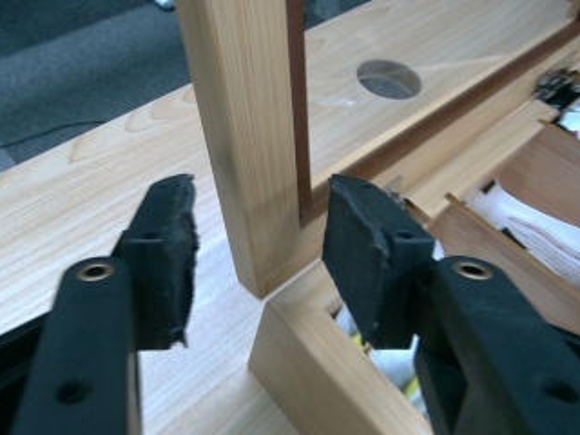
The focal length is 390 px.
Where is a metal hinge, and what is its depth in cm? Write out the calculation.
Pixel: (560, 89)
Edge pixels: (544, 76), (571, 102)
Span in the image = √((571 − 544)² + (102 − 76)²) = 37 px
Actual span ≈ 1.8 cm
Depth = focal length × actual span ÷ span in the image = 390 × 1.8 ÷ 37 = 19.0 cm
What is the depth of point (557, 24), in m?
0.183
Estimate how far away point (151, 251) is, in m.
0.078
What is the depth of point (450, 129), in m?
0.145
